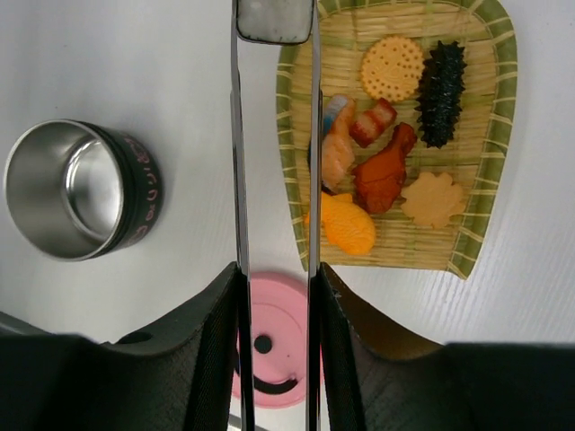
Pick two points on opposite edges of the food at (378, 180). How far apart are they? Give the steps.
True span ≈ 6.0 cm
Endpoints: (357, 203), (411, 148)
Span in pixels = sqrt((411 - 357)^2 + (203 - 148)^2) = 77 px
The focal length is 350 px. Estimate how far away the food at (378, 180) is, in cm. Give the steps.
Depth = focal length * true span / span in pixels = 350 * 6.0 / 77 = 27.3 cm
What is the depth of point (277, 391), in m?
0.319
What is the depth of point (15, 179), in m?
0.303
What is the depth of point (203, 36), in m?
0.312
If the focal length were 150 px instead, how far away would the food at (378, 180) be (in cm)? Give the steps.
Depth = focal length * true span / span in pixels = 150 * 6.0 / 77 = 11.7 cm
